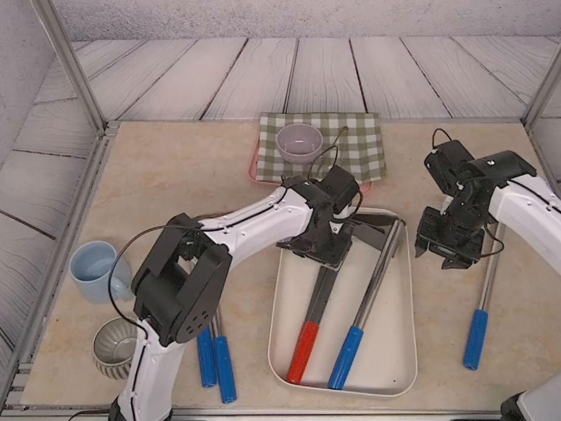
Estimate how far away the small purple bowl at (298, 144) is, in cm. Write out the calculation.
Opposite edges: (276, 144), (320, 144)
True size ≈ 11.0 cm
Apparent size = 320 − 276 = 44 px
Focal length ≈ 450 px
Depth = focal length × true size ÷ apparent size = 450 × 11.0 ÷ 44 = 112.5 cm
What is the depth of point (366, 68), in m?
1.156
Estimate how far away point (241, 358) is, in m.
0.848
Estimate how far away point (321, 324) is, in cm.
85.4
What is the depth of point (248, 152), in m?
1.173
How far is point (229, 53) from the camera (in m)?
1.109
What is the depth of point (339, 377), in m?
0.769
